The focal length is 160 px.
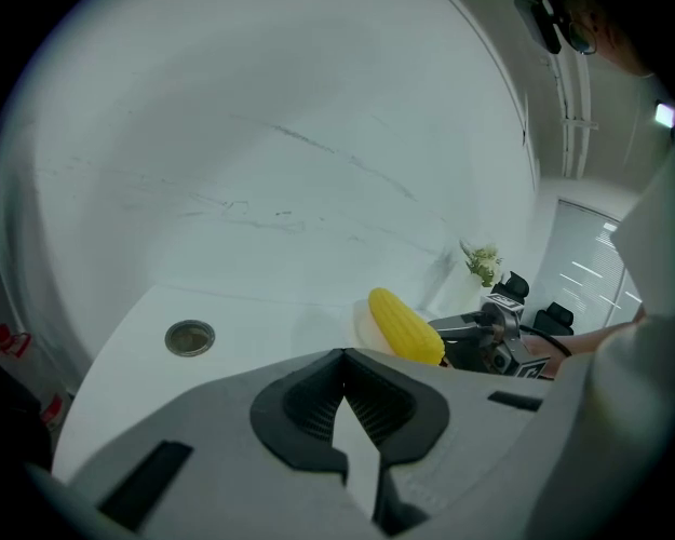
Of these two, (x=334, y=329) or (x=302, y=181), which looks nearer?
(x=302, y=181)

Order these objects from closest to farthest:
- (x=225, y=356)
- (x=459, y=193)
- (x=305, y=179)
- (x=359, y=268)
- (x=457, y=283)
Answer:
(x=225, y=356) → (x=305, y=179) → (x=359, y=268) → (x=459, y=193) → (x=457, y=283)

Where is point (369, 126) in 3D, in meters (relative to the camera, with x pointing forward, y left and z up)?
(0.259, -0.063, 0.284)

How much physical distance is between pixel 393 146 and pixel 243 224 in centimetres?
34.1

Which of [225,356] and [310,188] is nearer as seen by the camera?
[225,356]

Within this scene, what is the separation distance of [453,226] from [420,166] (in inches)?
10.02

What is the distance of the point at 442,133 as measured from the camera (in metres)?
0.32

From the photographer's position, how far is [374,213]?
34.1 cm

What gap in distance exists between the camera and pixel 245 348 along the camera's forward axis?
198 mm

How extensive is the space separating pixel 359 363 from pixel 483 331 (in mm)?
232

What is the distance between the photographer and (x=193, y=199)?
20.1 cm

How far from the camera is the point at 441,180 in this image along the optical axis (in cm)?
38.1

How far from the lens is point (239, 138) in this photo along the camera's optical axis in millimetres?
193

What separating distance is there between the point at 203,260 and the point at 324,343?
25.9 centimetres

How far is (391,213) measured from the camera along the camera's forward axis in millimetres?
359

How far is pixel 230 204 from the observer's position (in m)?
0.23

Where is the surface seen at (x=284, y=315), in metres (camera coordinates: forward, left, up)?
(0.297, 0.101, -0.087)

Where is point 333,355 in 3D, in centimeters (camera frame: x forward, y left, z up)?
(9.6, 0.3, -5.4)

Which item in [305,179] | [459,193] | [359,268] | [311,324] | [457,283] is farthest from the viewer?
[457,283]

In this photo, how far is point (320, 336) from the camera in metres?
0.28

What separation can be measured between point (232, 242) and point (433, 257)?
21.71 inches

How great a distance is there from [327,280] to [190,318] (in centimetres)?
26.8
